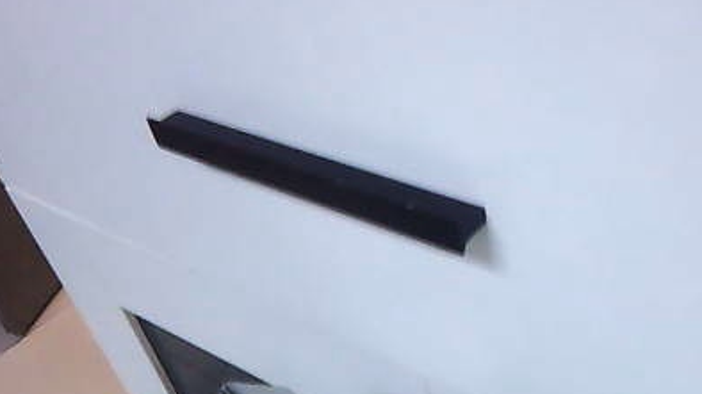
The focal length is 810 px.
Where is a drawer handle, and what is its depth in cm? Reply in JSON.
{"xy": [321, 182], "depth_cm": 26.8}
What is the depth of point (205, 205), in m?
0.345
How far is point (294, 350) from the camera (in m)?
0.384
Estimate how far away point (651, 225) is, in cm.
21.5
